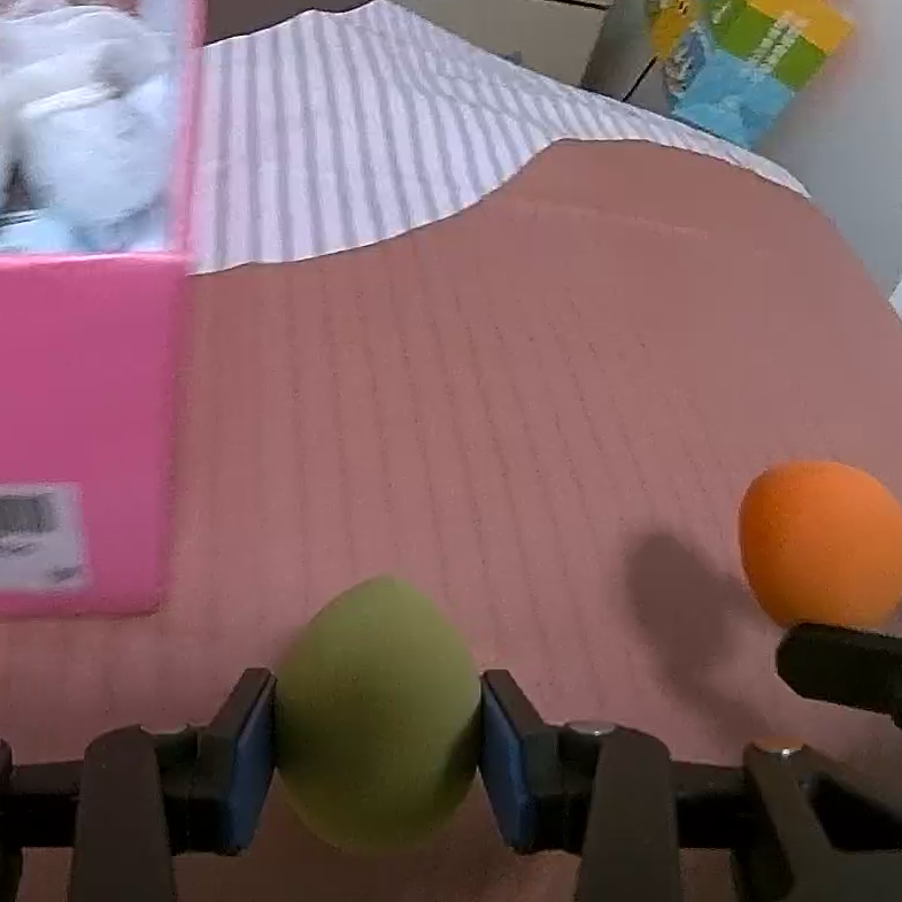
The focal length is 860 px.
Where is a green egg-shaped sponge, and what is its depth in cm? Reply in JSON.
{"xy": [375, 685], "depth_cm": 13.4}
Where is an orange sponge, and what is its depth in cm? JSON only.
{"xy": [829, 545], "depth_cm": 17.0}
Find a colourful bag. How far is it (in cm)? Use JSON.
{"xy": [739, 37], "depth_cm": 68.4}
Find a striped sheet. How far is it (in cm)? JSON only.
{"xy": [344, 130], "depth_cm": 36.9}
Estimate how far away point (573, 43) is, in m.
1.107
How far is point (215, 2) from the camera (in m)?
0.457
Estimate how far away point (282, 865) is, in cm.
17.6
